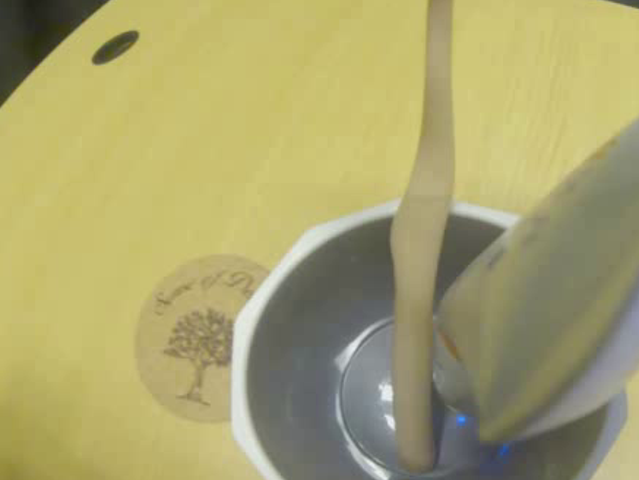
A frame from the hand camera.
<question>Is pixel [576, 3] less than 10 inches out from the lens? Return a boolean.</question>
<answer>false</answer>
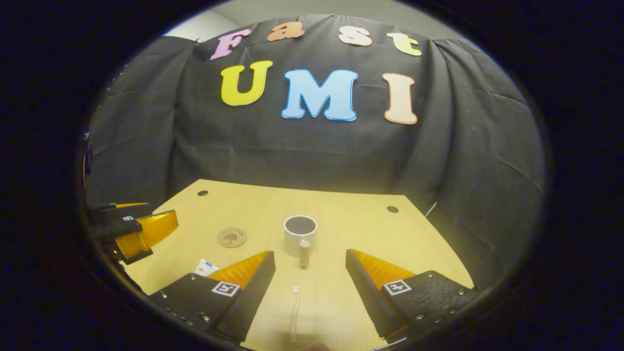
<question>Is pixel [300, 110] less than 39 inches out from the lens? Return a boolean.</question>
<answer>true</answer>
